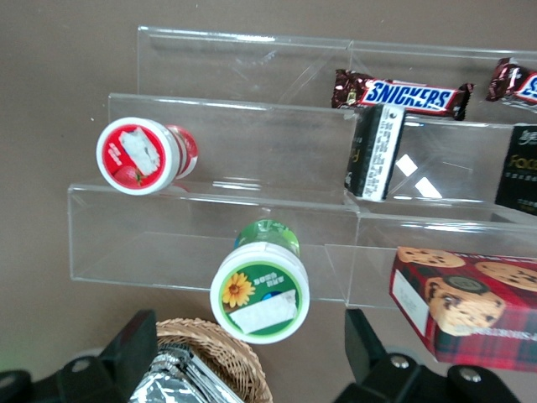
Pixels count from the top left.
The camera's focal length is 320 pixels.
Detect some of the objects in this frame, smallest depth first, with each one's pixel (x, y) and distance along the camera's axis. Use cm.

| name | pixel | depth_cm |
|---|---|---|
| red cookie box | [466, 308] | 17.3 |
| black box | [376, 141] | 24.8 |
| black box | [517, 189] | 27.7 |
| Snickers bar | [509, 79] | 33.0 |
| silver foil packet | [176, 374] | 33.9 |
| Snickers bar | [351, 88] | 34.0 |
| wicker basket | [231, 358] | 42.9 |

